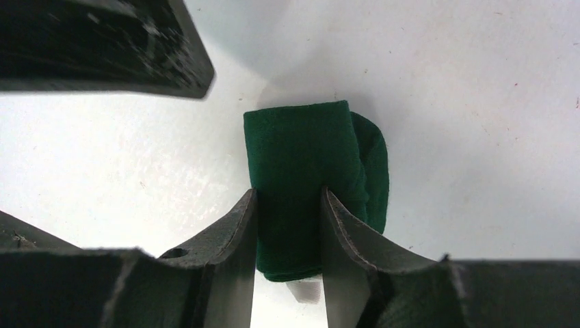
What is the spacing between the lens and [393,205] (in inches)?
6.72

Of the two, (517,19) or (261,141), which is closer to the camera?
(261,141)

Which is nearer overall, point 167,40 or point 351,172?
point 167,40

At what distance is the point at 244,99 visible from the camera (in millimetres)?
161

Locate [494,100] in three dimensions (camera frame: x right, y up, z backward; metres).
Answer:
(0.116, 0.036, -0.168)

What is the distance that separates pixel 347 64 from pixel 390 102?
0.105 ft

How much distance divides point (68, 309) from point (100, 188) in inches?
6.15

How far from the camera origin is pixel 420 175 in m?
0.17

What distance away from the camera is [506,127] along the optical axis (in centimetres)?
16.9

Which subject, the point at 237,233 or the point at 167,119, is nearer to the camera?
the point at 237,233

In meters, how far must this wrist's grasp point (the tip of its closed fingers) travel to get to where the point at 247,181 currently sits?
0.03

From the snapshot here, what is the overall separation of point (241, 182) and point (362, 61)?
0.10 metres

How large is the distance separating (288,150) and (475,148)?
0.369 ft

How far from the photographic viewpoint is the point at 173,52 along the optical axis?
9.0 cm

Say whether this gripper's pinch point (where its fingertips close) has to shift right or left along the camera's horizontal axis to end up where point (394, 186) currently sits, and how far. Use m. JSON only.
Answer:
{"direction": "right", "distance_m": 0.061}

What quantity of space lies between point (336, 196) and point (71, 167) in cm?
14.4

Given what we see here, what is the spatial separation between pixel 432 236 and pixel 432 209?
17 millimetres

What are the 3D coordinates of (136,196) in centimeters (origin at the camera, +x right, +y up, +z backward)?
(-8.7, -1.8, -16.3)

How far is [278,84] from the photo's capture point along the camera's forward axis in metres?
0.16

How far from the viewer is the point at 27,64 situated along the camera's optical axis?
0.07 metres

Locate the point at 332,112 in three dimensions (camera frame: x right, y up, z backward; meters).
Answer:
(0.019, 0.025, -0.140)

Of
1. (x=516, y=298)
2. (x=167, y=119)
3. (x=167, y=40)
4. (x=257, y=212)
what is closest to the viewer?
(x=516, y=298)

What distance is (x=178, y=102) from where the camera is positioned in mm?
160

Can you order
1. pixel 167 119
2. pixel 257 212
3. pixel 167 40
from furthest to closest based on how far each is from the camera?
pixel 167 119, pixel 257 212, pixel 167 40

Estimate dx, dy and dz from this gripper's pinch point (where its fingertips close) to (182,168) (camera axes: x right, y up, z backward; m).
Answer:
(-0.059, 0.014, -0.014)

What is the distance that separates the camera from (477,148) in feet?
0.56

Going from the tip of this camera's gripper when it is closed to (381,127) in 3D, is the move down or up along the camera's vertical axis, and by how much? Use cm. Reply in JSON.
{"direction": "up", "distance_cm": 3.8}
